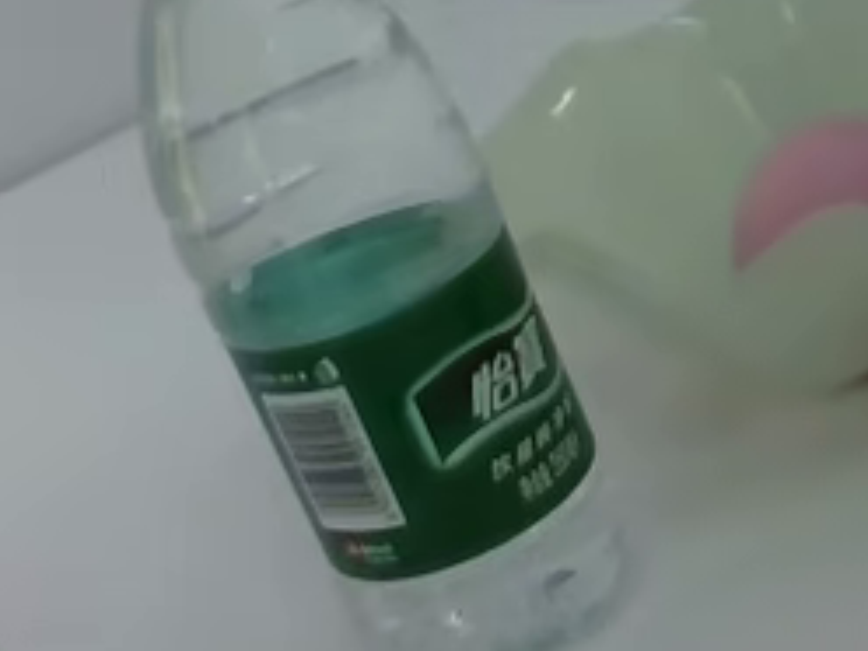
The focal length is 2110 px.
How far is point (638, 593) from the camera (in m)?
0.432
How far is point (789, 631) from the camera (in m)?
0.401
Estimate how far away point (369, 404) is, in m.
0.396
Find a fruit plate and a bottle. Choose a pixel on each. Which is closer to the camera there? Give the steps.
Fruit plate: pixel (659, 162), depth ≈ 57.2 cm
Bottle: pixel (320, 173), depth ≈ 39.0 cm
Depths: 39.0 < 57.2
Answer: bottle
